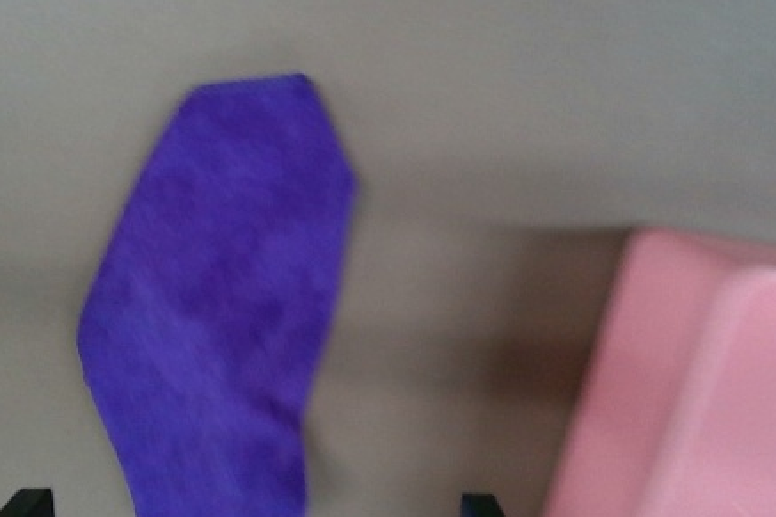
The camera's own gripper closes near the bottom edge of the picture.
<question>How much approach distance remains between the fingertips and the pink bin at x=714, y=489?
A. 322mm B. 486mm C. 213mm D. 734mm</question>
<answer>C.</answer>
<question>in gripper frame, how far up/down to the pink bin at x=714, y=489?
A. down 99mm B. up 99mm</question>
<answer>A.</answer>
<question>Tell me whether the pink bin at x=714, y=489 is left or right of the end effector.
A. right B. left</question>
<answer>A.</answer>
